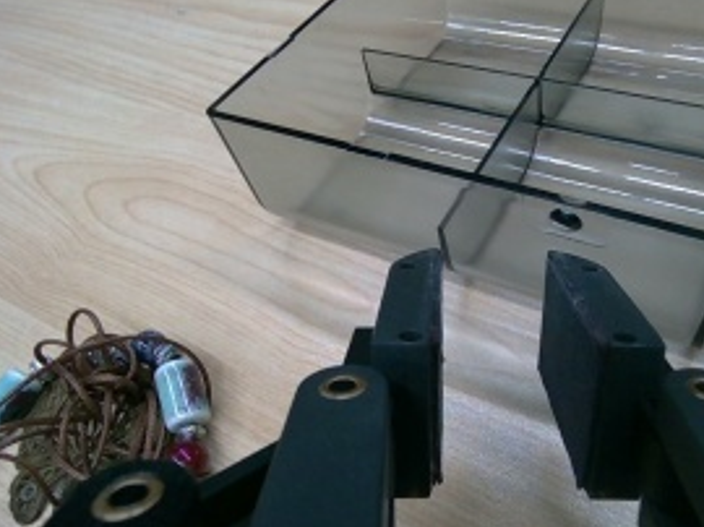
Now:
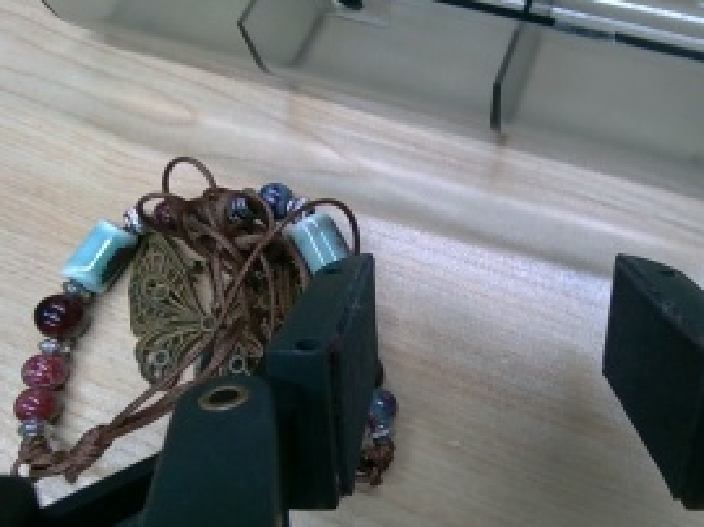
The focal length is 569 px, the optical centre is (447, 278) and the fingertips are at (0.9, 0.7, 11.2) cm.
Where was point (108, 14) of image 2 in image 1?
[300, 204]
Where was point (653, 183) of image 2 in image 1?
out of view
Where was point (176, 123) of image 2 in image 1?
[352, 310]
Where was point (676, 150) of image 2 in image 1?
out of view
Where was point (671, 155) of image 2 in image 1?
out of view
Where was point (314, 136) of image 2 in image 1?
[490, 334]
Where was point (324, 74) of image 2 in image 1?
[503, 274]
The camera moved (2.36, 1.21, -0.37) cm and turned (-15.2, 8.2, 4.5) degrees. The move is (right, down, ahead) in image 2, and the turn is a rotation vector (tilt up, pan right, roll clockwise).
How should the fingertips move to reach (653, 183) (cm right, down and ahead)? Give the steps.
Match in image 1: out of view, so can't triangulate
Depth by eye ≈ 13.5 cm
Right of the camera = (x - centre x) * depth / focal length = (653 - 447) * 13.5 / 569 = 4.9 cm
Down from the camera = (y - centre y) * depth / focal length = (183 - 278) * 13.5 / 569 = -2.3 cm
From the fingertips = (right, down, depth) - fingertips = (4.9, -2.3, 13.5) - (0.9, 0.7, 11.2) = (4.0, -3.0, 2.3) cm
Between the fingers? no
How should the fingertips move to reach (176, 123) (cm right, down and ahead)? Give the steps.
Match in image 1: (352, 310)
Lens distortion: small
Without the rotation = (352, 310) rotated by (15.2, -8.2, -4.5) degrees = (259, 167)
Parallax in x = 259 - 176 = 83 px
Pixels from centre = 259 - 447 = -188 px
Depth = (focal length * move right - pixels from centre * move ahead) / parallax = (569 * 2.36 - (-188) * (-0.37)) / 83 = (1342.84 - 69.56) / 83 = 1273.28 / 83 = 15.3 cm
Right of the camera = (x - centre x) * depth / focal length = (176 - 447) * 15.3 / 569 = -7.3 cm
Down from the camera = (y - centre y) * depth / focal length = (123 - 278) * 15.3 / 569 = -4.2 cm
From the fingertips = (right, down, depth) - fingertips = (-7.3, -4.2, 15.3) - (0.9, 0.7, 11.2) = (-8.2, -4.9, 4.1) cm
Between the fingers? no
